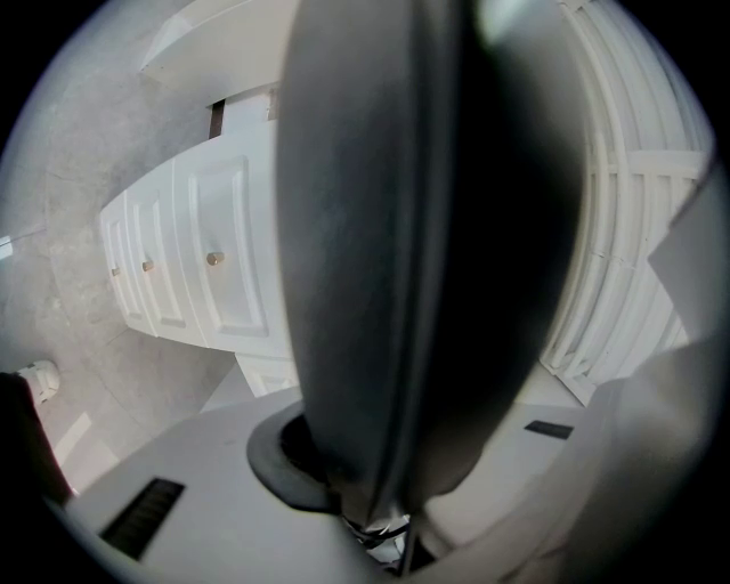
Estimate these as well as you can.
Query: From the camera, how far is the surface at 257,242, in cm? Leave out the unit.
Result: 22.2
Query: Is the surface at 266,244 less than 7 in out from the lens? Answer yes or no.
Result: No.
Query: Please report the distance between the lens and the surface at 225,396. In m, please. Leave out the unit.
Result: 0.712
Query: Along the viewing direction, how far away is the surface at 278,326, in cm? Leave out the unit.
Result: 26.7
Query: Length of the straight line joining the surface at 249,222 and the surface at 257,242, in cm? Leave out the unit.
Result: 3.1
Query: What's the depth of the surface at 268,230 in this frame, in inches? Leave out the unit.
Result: 8.6
